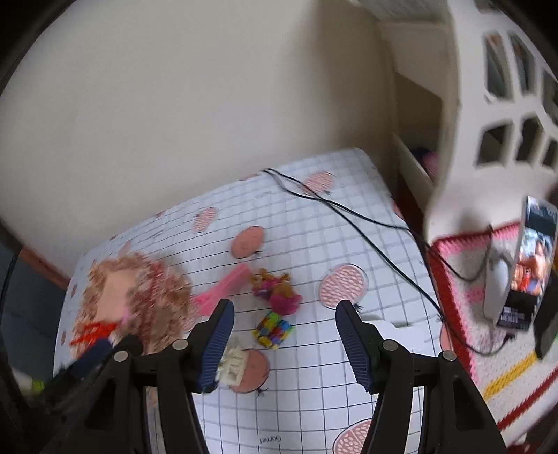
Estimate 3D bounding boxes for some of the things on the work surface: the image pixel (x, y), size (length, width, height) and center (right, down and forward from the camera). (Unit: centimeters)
colorful puzzle cube: [272, 330], [4.1, 3.3, 3.6], [-0.6, 13.2, 24.5] cm
small pink doll toy: [283, 300], [8.1, 5.0, 3.9], [-0.3, 8.3, 28.1] cm
pink plastic object: [283, 305], [3.6, 2.3, 3.7], [1.1, 10.2, 26.1] cm

